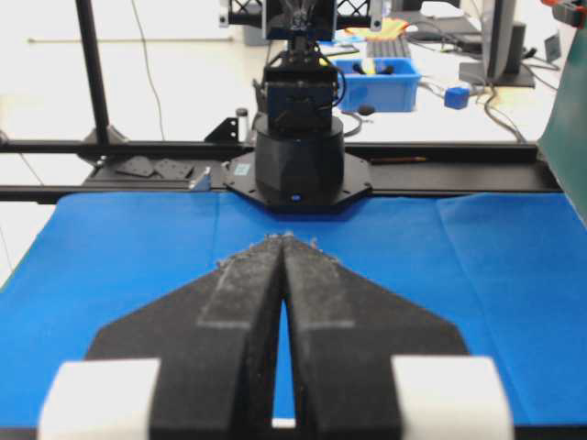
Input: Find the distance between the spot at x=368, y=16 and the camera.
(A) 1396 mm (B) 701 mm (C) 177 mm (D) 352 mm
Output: B
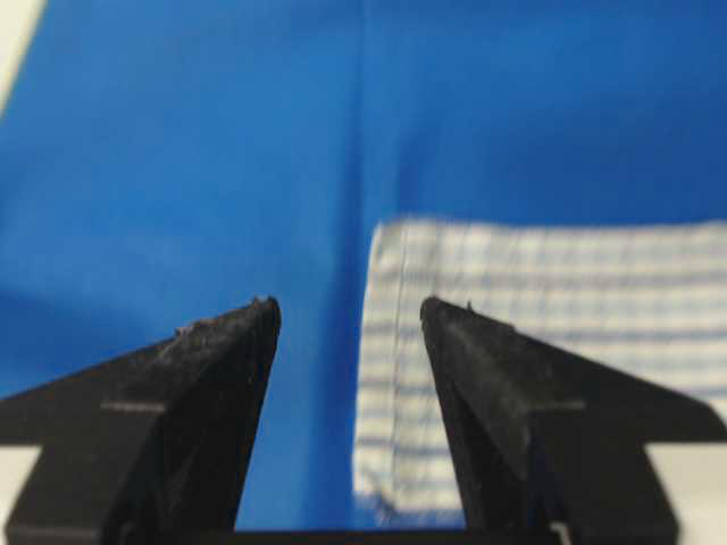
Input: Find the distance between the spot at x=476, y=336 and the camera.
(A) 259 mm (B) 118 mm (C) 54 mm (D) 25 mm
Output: B
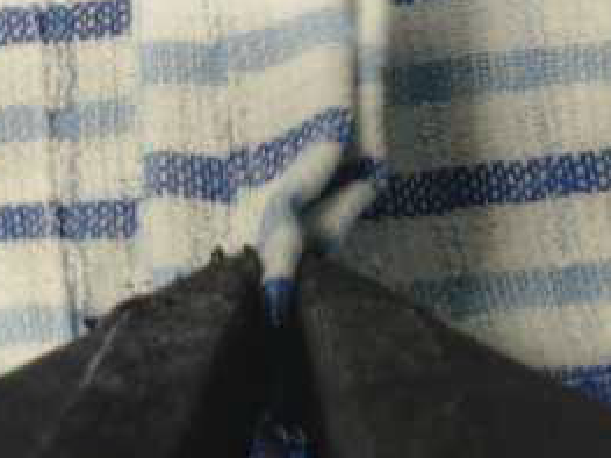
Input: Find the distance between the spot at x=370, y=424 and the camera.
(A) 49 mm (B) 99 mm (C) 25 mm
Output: B
